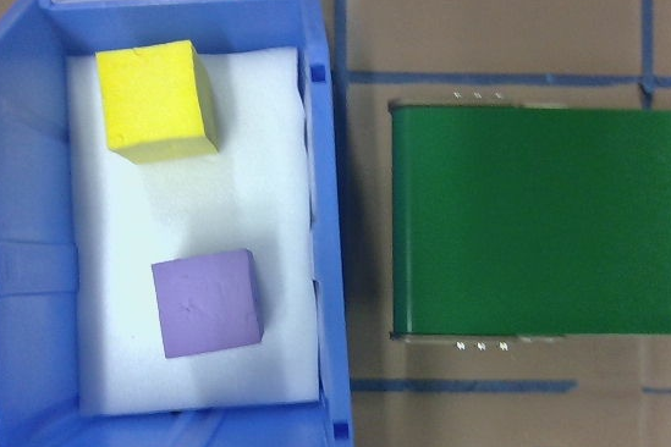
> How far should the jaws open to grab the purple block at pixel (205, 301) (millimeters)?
65
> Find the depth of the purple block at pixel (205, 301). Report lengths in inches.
14.4
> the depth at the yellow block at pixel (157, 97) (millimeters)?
364
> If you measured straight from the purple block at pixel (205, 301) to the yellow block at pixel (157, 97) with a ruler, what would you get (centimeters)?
13.5
